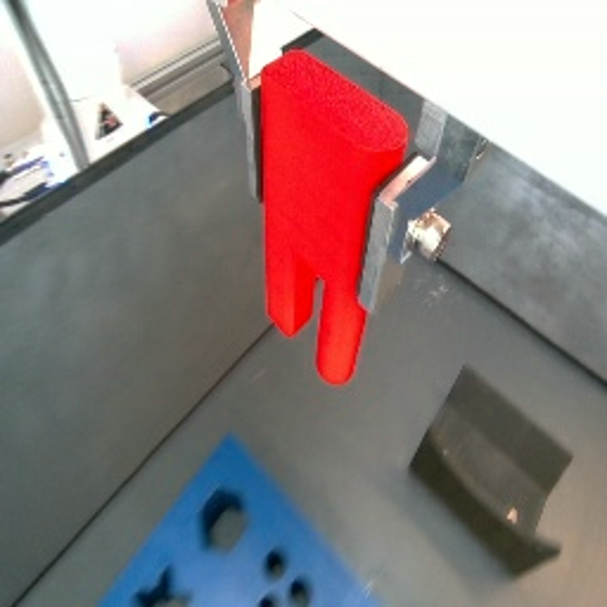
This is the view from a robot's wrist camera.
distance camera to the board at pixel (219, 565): 308 mm
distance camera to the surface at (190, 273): 420 mm
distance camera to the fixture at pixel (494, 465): 391 mm
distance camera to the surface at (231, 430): 417 mm
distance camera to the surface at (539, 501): 374 mm
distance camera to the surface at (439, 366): 457 mm
